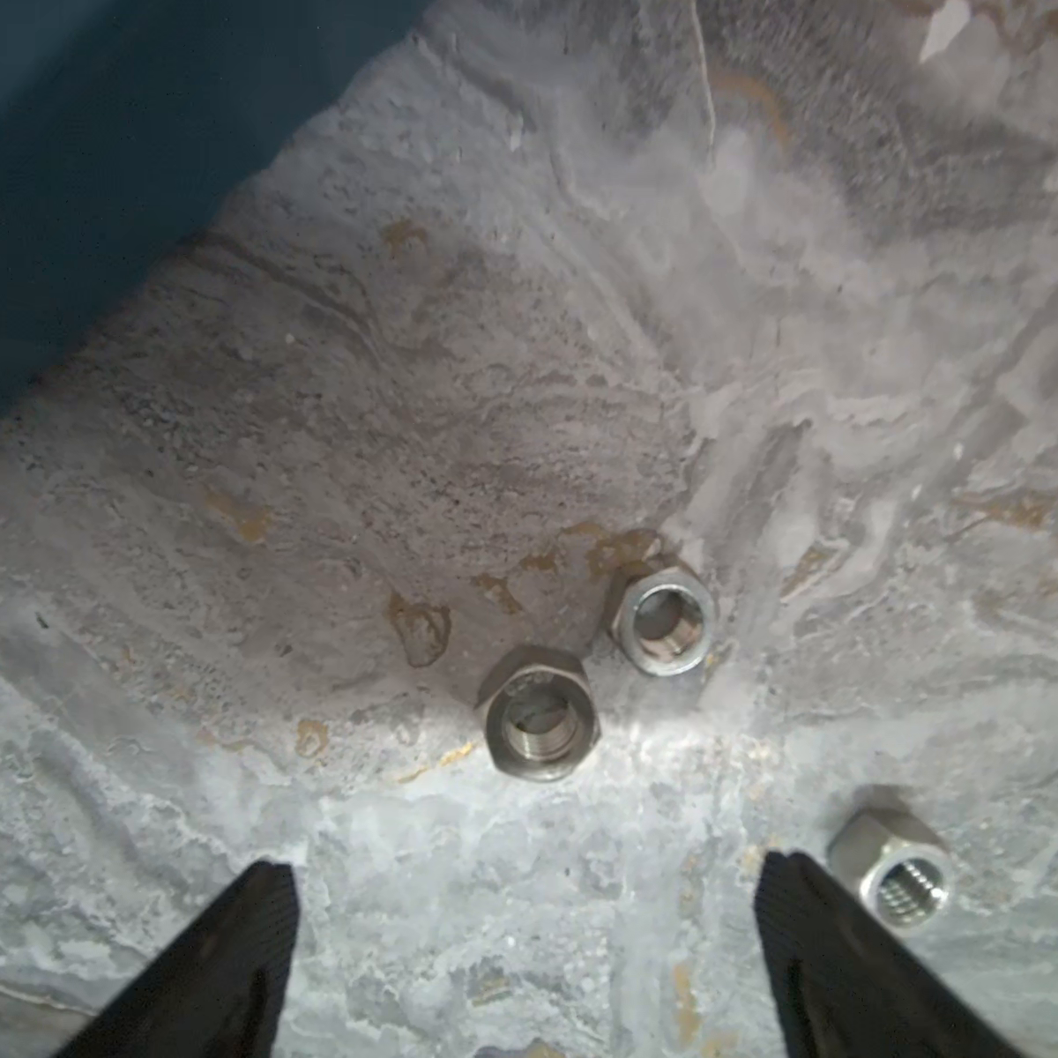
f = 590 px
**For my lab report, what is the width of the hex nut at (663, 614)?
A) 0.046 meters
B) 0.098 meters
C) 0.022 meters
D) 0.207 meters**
C) 0.022 meters

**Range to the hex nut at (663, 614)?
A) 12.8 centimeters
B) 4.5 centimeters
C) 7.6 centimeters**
A) 12.8 centimeters

